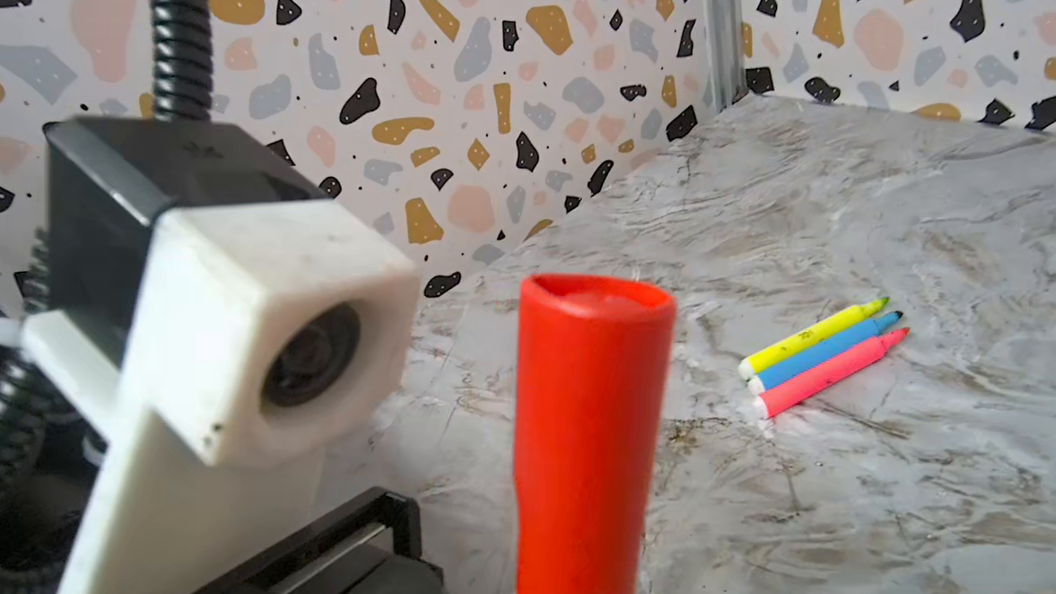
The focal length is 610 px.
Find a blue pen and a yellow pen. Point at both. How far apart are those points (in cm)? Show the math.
Blue pen: pixel (841, 343), depth ≈ 41.7 cm
Yellow pen: pixel (775, 353), depth ≈ 42.5 cm
Offset across the image ≈ 4.3 cm
Depth offset = 42.5 − 41.7 = 0.8 cm
Total distance = √(offset across the image² + depth offset²) = √(4.3² + 0.8²) = 4.4 cm
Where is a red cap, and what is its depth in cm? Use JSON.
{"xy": [596, 324], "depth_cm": 5.8}
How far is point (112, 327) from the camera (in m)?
0.088
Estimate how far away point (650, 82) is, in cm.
77.9
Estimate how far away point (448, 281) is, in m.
0.718
